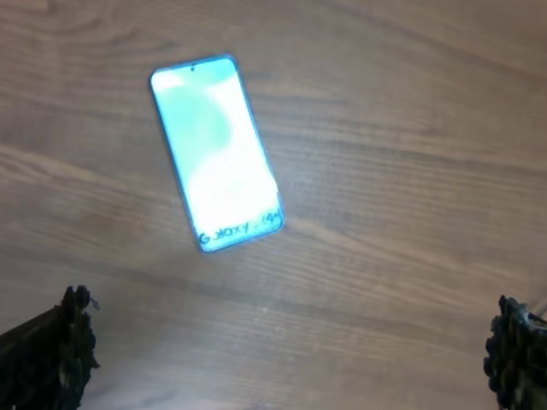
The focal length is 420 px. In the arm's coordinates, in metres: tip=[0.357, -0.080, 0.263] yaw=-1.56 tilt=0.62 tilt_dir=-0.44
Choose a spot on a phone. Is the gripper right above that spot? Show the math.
Phone: at (222, 168)
Going straight down, the gripper lands at: (200, 245)
Offset right in the image ≈ 0.017 m
Offset up in the image ≈ 0.065 m
Image right, in the arm's axes = (cos(yaw), sin(yaw)) = (cos(-1.56), sin(-1.56)) = (0.011, -1.000)
Image up, in the arm's axes = (-sin(yaw), cos(yaw)) = (1.000, 0.011)
Move = offset right × image right + offset up × image up = 0.017 × (0.011, -1.000) + 0.065 × (1.000, 0.011) = (0.065, -0.016) m
Target = tip + move = (0.357, -0.080) + (0.065, -0.016) = (0.422, -0.096) m
Distance to move = √(0.065² + (-0.016)²) = 0.067 m
Lined up (within 0.02 m)? 0.067 ≥ 0.02, so no
